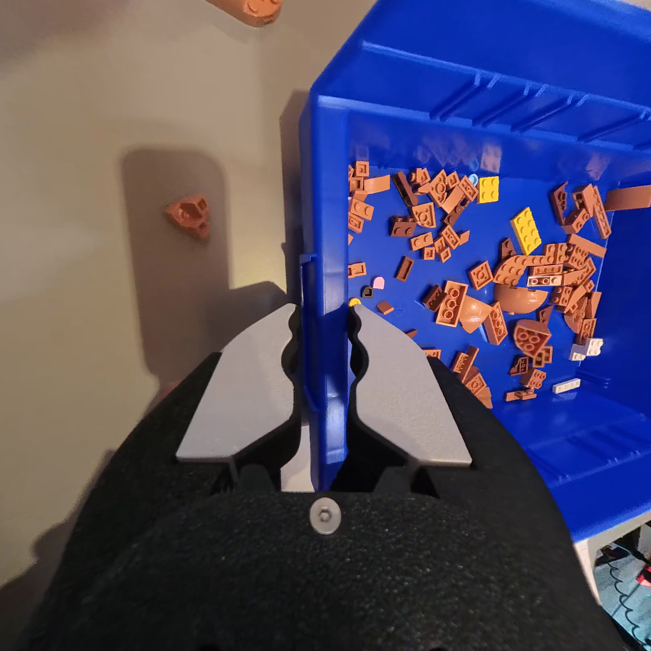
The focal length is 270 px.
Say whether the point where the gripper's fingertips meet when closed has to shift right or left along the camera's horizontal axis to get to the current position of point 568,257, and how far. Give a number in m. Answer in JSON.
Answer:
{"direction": "right", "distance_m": 0.193}

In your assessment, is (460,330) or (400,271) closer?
(400,271)

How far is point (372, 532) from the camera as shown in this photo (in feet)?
0.156

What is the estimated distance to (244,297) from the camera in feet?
0.538

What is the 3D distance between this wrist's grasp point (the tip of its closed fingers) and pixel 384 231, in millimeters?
68

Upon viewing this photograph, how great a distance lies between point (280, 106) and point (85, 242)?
0.123 m

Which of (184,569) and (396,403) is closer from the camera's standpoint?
(184,569)

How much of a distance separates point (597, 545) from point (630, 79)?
1.785 feet

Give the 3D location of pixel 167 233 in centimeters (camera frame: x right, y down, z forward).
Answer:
(-8.4, -4.9, 14.5)

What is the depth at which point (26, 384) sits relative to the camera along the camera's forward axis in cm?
14.1

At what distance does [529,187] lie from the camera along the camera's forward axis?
0.194m

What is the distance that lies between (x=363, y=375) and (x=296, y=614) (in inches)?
2.20

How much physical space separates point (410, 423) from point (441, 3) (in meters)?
0.111

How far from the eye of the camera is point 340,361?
0.130m

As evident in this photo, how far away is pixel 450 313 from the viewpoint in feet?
0.640

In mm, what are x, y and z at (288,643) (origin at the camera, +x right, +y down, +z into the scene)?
(-5, 43, 37)

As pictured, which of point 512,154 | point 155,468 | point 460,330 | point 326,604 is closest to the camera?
point 326,604

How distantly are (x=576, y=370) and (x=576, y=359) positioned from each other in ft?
0.064

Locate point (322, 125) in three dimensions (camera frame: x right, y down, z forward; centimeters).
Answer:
(-0.1, -7.9, 10.8)

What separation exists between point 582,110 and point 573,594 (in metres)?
0.173

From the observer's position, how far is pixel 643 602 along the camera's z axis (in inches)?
89.14

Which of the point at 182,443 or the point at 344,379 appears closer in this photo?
the point at 182,443

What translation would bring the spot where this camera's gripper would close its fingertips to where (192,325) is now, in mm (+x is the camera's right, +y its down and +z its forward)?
(-77, 8, 14)

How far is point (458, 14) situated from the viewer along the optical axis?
7.6 cm

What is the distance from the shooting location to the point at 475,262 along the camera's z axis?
196 mm

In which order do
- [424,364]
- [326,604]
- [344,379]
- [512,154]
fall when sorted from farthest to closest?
[512,154] → [344,379] → [424,364] → [326,604]

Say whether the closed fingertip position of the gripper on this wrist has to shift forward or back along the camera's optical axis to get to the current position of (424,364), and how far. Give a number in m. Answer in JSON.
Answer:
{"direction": "back", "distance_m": 0.053}
